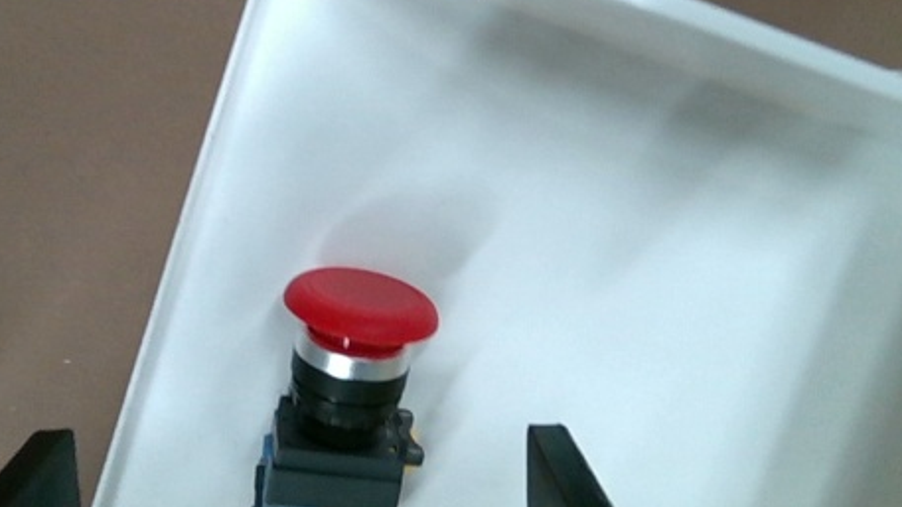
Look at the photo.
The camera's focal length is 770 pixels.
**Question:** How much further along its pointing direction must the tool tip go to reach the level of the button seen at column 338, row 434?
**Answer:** The button seen at column 338, row 434: 0.8 in.

